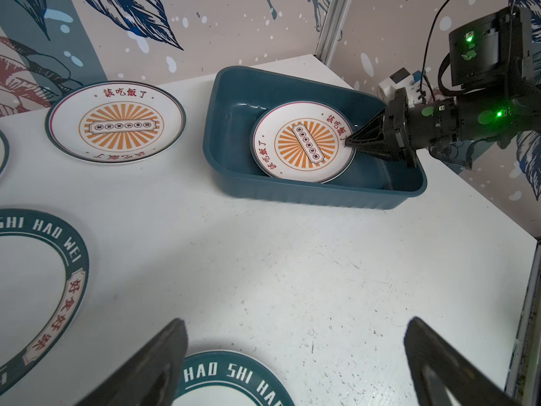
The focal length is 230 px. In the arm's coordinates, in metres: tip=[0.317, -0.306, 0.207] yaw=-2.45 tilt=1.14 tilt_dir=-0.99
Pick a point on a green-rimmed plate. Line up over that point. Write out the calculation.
Green-rimmed plate: at (231, 379)
Spot straight below the gripper: (250, 364)
Gap right in the image ≈ -0.017 m
Gap up in the image ≈ -0.011 m
Image right, in the arm's axes = (cos(yaw), sin(yaw)) = (cos(-2.45), sin(-2.45)) = (-0.770, -0.638)
Image up, in the arm's axes = (-sin(yaw), cos(yaw)) = (0.638, -0.770)
Move = gap right × image right + gap up × image up = -0.017 × (-0.770, -0.638) + (-0.011) × (0.638, -0.770) = (0.006, 0.019) m
Goal = tip + move = (0.317, -0.306) + (0.006, 0.019) = (0.323, -0.287) m
Distance to move = √(0.006² + 0.019²) = 0.01992 m
Lined up before the move (within 0.02 m)? 0.01992 < 0.02, so yes
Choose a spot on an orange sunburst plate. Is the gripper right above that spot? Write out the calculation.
Orange sunburst plate: at (302, 144)
Spot straight below the gripper: (250, 364)
Gap right in the image ≈ 0.056 m
Gap up in the image ≈ 0.301 m
Image right, in the arm's axes = (cos(yaw), sin(yaw)) = (cos(-2.45), sin(-2.45)) = (-0.770, -0.638)
Image up, in the arm's axes = (-sin(yaw), cos(yaw)) = (0.638, -0.770)
Move = gap right × image right + gap up × image up = 0.056 × (-0.770, -0.638) + 0.301 × (0.638, -0.770) = (0.149, -0.267) m
Goal = tip + move = (0.317, -0.306) + (0.149, -0.267) = (0.466, -0.573) m
Distance to move = √(0.149² + (-0.267)²) = 0.306 m
Lined up (within 0.02 m)? 0.306 ≥ 0.02, so no
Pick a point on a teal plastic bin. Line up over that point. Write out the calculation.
Teal plastic bin: at (239, 105)
Spot straight below the gripper: (250, 364)
Gap right in the image ≈ -0.065 m
Gap up in the image ≈ 0.392 m
Image right, in the arm's axes = (cos(yaw), sin(yaw)) = (cos(-2.45), sin(-2.45)) = (-0.770, -0.638)
Image up, in the arm's axes = (-sin(yaw), cos(yaw)) = (0.638, -0.770)
Move = gap right × image right + gap up × image up = -0.065 × (-0.770, -0.638) + 0.392 × (0.638, -0.770) = (0.300, -0.260) m
Goal = tip + move = (0.317, -0.306) + (0.300, -0.260) = (0.617, -0.566) m
Distance to move = √(0.300² + (-0.260)²) = 0.397 m
Lined up before the move (within 0.02 m)? 0.397 ≥ 0.02, so no
